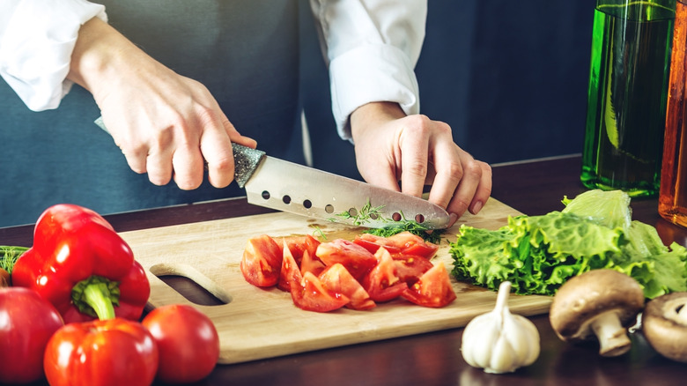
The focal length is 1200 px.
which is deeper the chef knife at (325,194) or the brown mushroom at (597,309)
chef knife
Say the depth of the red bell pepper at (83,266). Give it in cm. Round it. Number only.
80
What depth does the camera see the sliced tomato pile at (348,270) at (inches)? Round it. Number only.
35
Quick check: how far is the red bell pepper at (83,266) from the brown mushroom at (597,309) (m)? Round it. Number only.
0.34
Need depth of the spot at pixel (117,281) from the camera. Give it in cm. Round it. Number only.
81
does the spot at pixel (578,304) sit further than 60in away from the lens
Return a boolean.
False
